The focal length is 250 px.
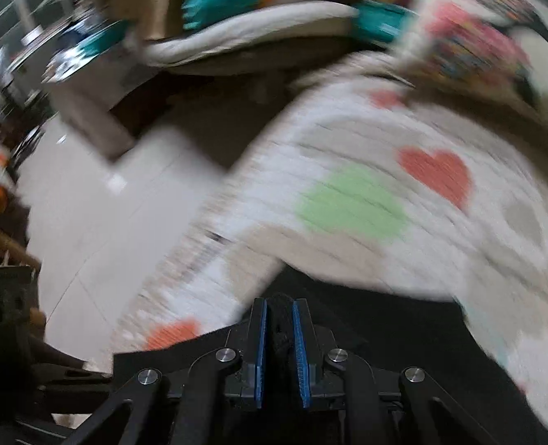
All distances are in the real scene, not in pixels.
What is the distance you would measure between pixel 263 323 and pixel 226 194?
0.692 ft

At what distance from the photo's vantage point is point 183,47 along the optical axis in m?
0.42

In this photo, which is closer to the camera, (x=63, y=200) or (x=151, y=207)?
(x=151, y=207)

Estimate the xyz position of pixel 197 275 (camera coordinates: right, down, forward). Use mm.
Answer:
(-72, 49, 226)

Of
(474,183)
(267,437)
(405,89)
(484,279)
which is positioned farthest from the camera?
(405,89)

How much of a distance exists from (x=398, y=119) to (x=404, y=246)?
173 mm

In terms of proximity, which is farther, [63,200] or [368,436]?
[63,200]

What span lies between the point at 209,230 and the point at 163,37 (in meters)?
0.56

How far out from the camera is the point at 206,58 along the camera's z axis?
0.41m

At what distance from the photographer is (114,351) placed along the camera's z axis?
0.21m

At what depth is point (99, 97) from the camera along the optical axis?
72.4cm

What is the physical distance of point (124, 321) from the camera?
241 millimetres

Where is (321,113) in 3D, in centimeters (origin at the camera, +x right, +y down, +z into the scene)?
(6.2, -14.4, 30.7)

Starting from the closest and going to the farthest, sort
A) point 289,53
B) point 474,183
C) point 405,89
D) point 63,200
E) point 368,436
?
1. point 368,436
2. point 474,183
3. point 405,89
4. point 289,53
5. point 63,200

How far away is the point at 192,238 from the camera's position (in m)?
0.27

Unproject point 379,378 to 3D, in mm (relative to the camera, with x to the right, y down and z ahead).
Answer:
(33, 49, 64)

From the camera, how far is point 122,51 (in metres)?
0.68

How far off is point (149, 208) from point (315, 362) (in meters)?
0.79

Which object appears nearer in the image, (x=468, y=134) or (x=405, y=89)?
(x=468, y=134)

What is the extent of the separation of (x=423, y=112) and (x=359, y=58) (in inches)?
6.05

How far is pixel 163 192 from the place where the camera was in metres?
0.76

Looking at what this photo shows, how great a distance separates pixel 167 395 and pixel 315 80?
1.394ft

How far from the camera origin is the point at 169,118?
0.99 m
